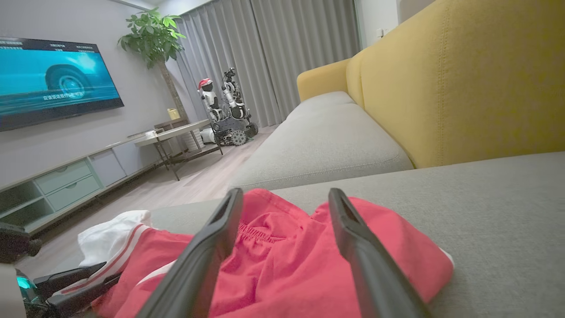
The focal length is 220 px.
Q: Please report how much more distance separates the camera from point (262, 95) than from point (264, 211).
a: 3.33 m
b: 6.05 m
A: a
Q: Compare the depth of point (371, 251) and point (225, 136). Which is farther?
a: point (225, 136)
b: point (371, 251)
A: a
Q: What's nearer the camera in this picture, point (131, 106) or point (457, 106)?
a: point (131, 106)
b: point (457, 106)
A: b
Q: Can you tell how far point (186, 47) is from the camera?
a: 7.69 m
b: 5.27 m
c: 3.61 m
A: c
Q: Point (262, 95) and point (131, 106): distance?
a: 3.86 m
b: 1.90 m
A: b
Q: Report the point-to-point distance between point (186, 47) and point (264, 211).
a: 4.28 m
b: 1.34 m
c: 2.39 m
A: a
